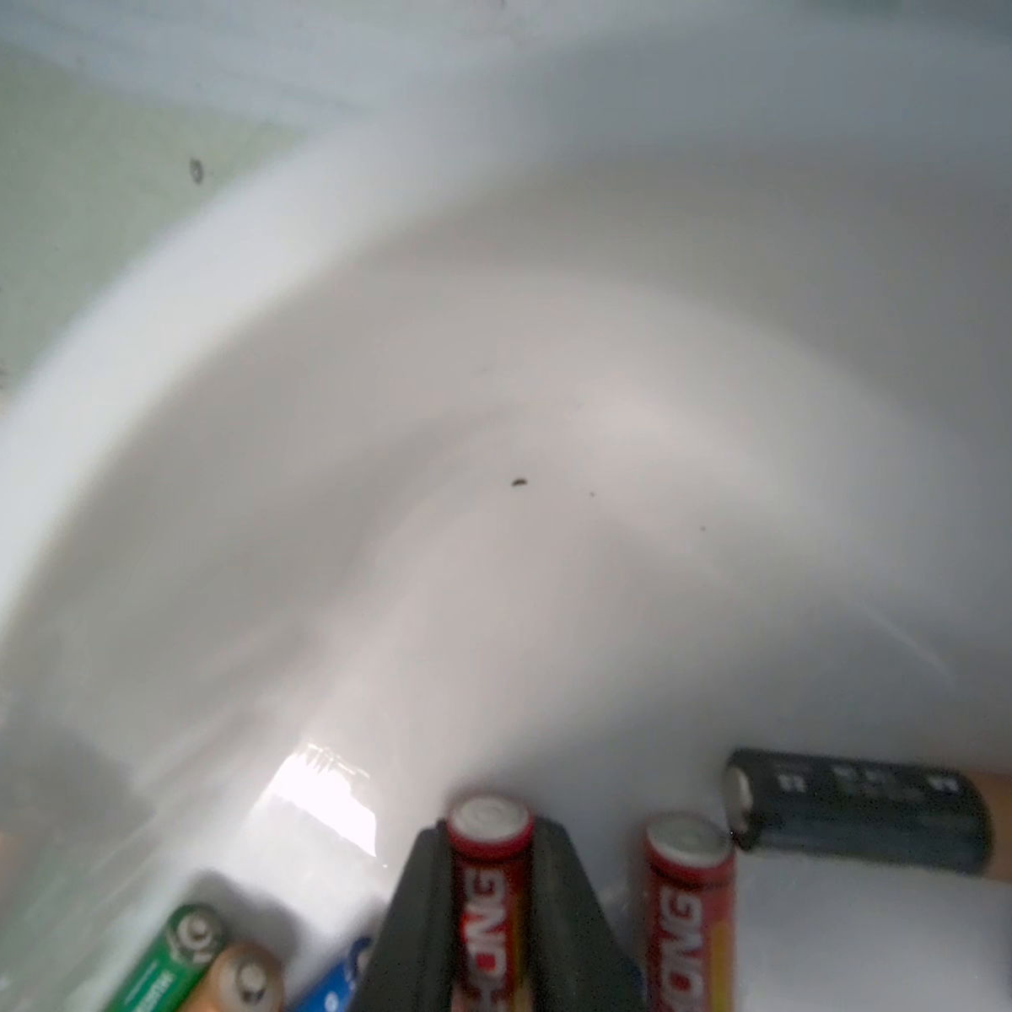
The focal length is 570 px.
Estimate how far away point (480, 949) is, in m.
0.09
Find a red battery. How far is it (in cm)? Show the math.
Position in the image: (686, 845)
Opposite edges: (647, 912), (734, 912)
Size in pixels = 734 − 647 = 87 px
True size ≈ 1.3 cm
Distance from the camera = focal length × true size / size in pixels = 570 × 1.3 / 87 = 8.5 cm
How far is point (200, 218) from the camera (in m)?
0.10
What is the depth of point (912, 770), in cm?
8.8
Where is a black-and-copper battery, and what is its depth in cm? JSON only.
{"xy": [1006, 827], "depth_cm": 8.3}
